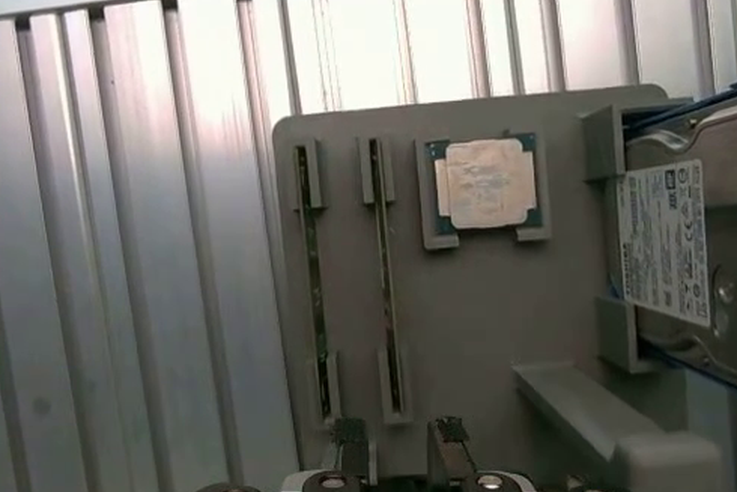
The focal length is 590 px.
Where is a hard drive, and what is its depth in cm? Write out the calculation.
Pixel: (724, 185)
Edge pixels: (726, 380), (728, 96)
Apparent size = √((728 - 726)² + (380 - 96)²) = 284 px
True size ≈ 10.0 cm
Depth = focal length · true size / apparent size = 590 · 10.0 / 284 = 20.8 cm
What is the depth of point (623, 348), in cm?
28.1
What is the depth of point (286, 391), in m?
0.321
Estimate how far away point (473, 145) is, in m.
0.293
